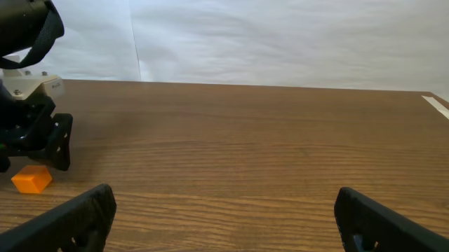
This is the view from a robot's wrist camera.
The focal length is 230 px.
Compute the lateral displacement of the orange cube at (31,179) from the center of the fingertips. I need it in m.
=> 0.250 m to the left.
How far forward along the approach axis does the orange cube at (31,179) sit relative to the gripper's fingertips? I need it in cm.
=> I'd say 15.0 cm.
